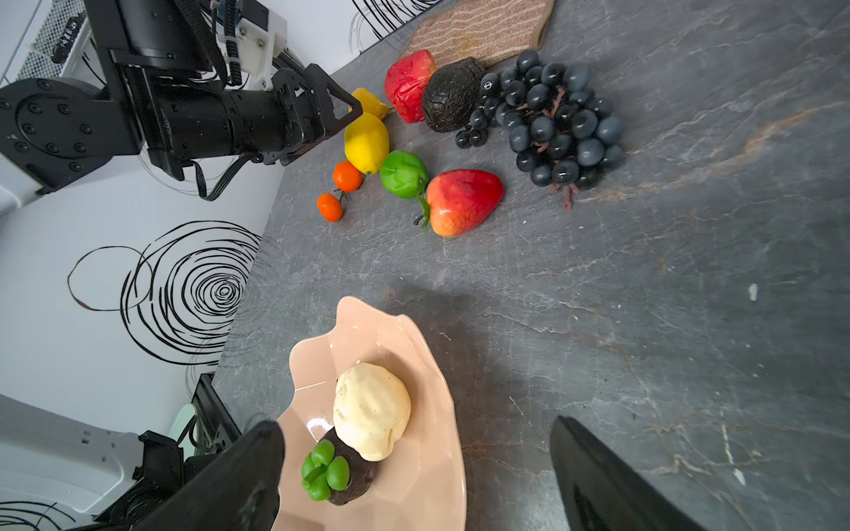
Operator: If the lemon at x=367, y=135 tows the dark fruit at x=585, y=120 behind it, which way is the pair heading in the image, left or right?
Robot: left
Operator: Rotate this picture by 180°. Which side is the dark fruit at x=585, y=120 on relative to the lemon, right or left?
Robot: left
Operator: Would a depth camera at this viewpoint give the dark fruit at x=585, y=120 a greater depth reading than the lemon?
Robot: no
